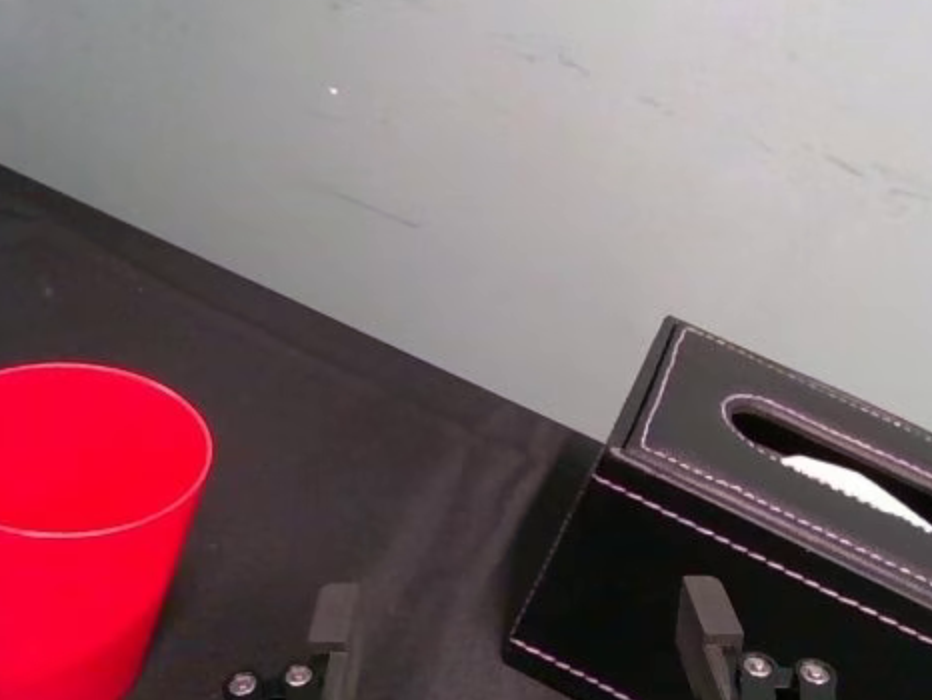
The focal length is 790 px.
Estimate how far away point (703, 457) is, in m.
0.239
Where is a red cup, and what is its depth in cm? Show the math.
Pixel: (59, 473)
Opposite edges: (40, 365), (120, 698)
Size in pixels = √((120 − 40)² + (698 − 365)²) = 342 px
True size ≈ 9.2 cm
Distance = focal length × true size ÷ size in pixels = 790 × 9.2 ÷ 342 = 21.3 cm
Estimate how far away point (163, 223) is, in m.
0.798
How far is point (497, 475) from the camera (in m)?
0.364
